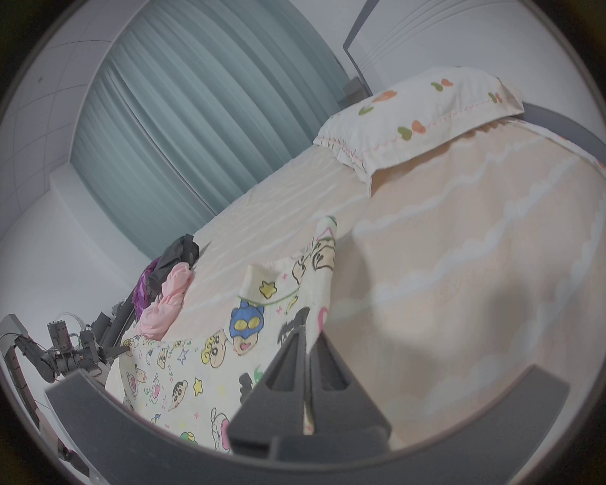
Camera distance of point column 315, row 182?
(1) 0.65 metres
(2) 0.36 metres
(2)
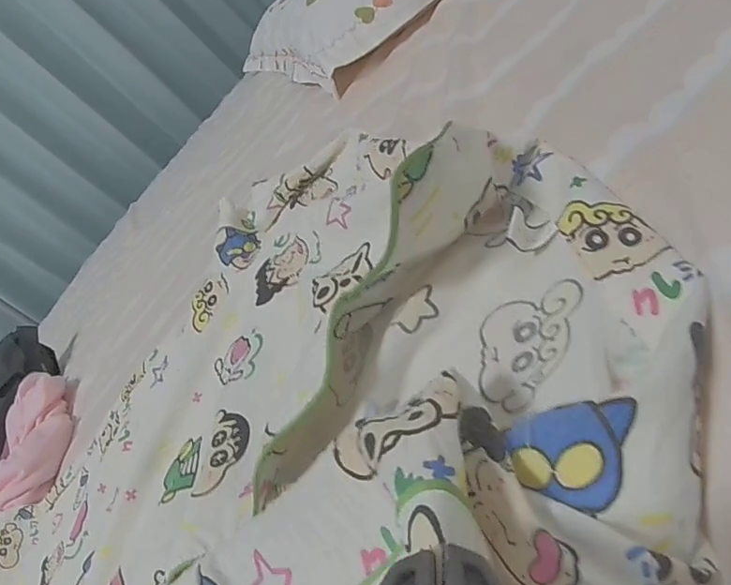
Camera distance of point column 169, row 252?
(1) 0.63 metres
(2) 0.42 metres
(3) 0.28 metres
(1)
